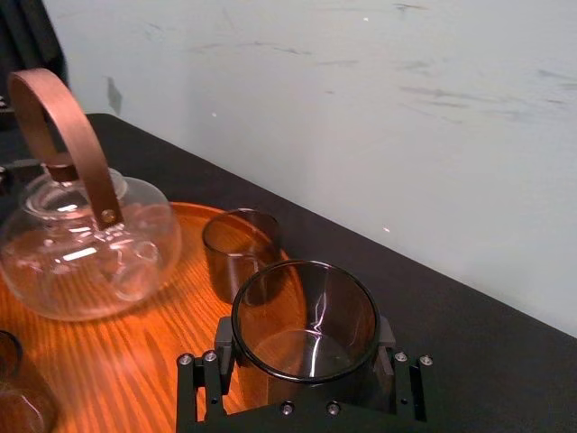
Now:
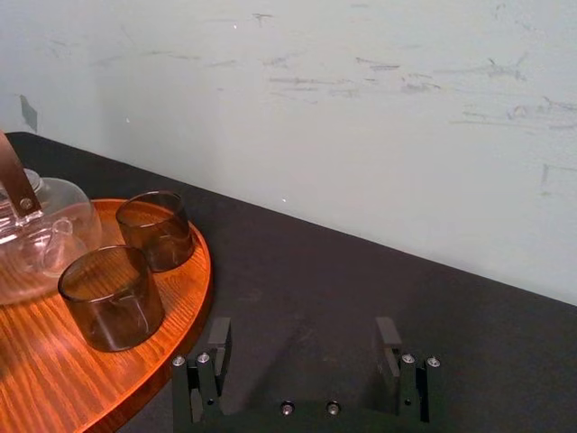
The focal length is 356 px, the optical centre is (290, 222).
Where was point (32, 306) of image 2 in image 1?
[101, 326]
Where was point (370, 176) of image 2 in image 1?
[516, 222]
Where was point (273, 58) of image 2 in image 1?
[411, 61]
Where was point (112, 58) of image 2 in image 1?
[208, 46]
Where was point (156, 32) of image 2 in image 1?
[264, 20]
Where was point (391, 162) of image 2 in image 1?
[555, 211]
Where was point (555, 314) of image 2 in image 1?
out of view
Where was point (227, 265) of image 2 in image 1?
hidden
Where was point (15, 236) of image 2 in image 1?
[94, 251]
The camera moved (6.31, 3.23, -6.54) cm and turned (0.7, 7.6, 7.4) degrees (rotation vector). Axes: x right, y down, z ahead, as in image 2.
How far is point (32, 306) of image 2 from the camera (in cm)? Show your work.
Same point in image 1: (101, 326)
Lens distortion: small
With the camera's turn undone = (101, 326) rotated by (-0.7, -7.6, -7.4) degrees = (52, 368)
Shift in y = 368 - 306 = 62 px
Pixels from centre = 368 - 222 = 146 px
Depth = (focal length * move down - pixels from centre * move ahead) / shift = (356 * 3.23 - 146 * (-6.54)) / 62 = (1149.88 - (-954.84)) / 62 = 2104.72 / 62 = 33.9 cm
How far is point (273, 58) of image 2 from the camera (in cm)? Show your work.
Same point in image 1: (411, 61)
Lens distortion: small
With the camera's turn undone = (411, 61) rotated by (-0.7, -7.6, -7.4) degrees = (340, 60)
Shift in x = 340 - 273 = 67 px
Pixels from centre = 340 - 290 = 50 px
Depth = (focal length * move right - pixels from centre * move ahead) / shift = (356 * 6.31 - 50 * (-6.54)) / 67 = (2246.36 - (-327)) / 67 = 2573.36 / 67 = 38.4 cm
